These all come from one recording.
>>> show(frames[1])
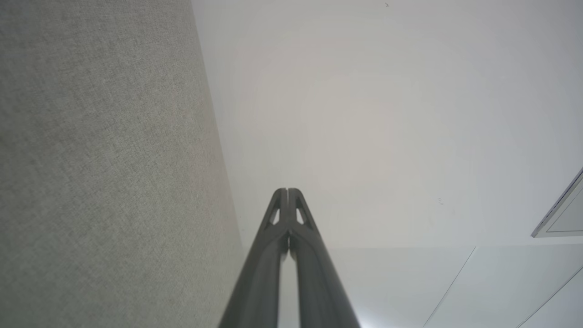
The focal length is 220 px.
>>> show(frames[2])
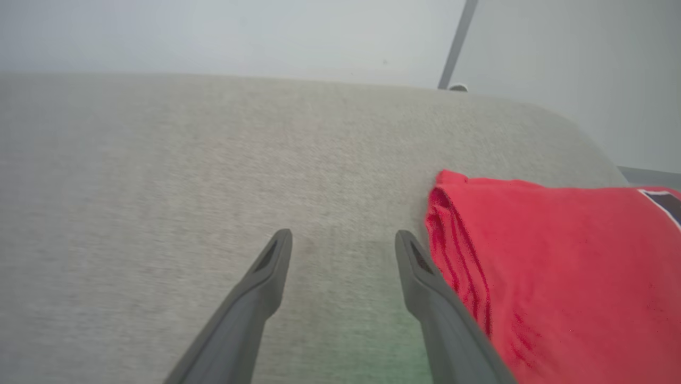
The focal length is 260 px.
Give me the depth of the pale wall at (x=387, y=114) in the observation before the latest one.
50.2 cm
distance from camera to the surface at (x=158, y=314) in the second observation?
13.6 cm
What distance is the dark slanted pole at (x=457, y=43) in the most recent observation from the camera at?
42.9 cm
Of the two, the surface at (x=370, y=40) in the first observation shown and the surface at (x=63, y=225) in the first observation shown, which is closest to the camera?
The surface at (x=63, y=225) in the first observation shown
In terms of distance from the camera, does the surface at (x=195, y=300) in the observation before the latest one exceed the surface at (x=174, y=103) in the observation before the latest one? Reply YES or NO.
YES
